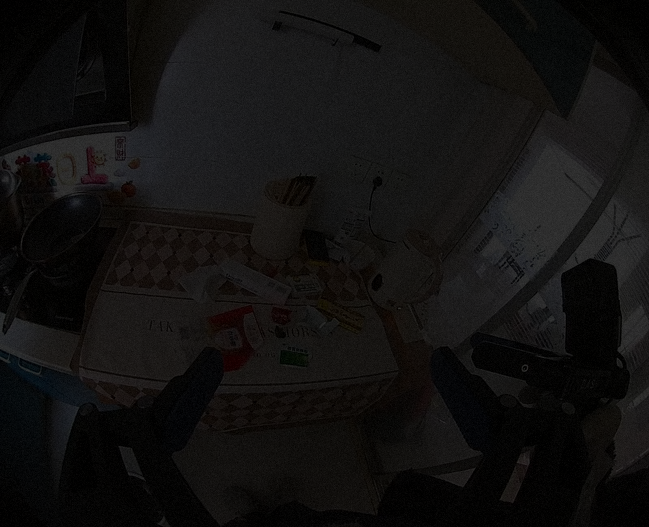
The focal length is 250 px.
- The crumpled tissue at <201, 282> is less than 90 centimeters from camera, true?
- Yes.
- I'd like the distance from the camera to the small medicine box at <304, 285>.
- 71.0 centimeters.
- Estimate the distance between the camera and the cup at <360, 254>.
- 83.9 centimeters.
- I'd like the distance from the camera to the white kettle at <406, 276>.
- 66.7 centimeters.
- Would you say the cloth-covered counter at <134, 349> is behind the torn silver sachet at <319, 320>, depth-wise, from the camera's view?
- No.
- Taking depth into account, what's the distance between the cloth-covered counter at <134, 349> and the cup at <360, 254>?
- 72.9 centimeters.
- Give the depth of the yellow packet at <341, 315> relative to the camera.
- 67.1 centimeters.
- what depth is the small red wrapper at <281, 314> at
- 60.3 centimeters.
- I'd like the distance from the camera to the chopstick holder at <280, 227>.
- 65.2 centimeters.
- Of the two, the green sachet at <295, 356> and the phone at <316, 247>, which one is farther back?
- The phone.
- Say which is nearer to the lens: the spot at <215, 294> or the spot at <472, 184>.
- The spot at <215, 294>.
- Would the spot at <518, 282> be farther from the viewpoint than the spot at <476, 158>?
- No.
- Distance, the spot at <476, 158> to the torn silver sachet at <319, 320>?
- 75.5 centimeters.
